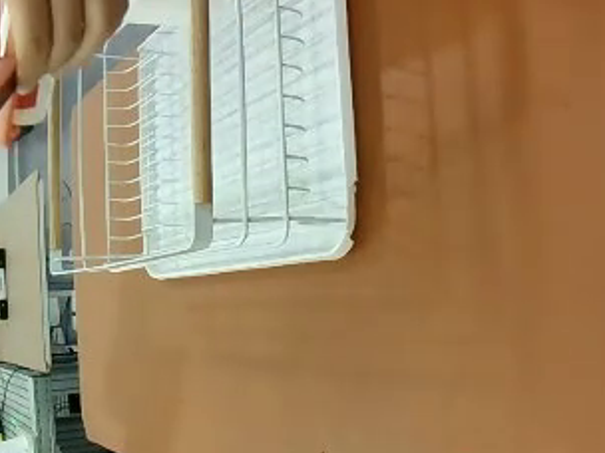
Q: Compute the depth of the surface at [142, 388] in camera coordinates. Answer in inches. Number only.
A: 37.7
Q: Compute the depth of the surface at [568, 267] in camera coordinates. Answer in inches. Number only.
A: 16.3
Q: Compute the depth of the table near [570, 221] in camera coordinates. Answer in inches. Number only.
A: 16.3
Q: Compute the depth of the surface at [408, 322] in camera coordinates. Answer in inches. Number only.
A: 20.8
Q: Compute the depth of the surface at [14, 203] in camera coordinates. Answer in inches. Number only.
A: 88.8
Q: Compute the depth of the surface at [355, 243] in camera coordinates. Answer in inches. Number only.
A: 23.0
